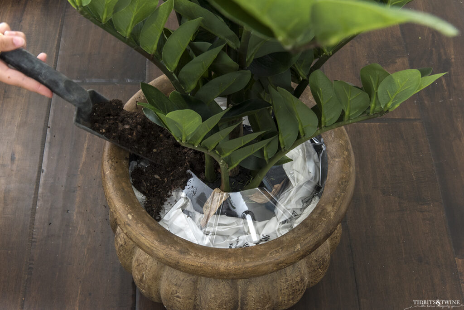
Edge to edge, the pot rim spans 33.8 centimeters.
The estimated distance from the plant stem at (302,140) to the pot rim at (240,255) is 19.3 centimeters.
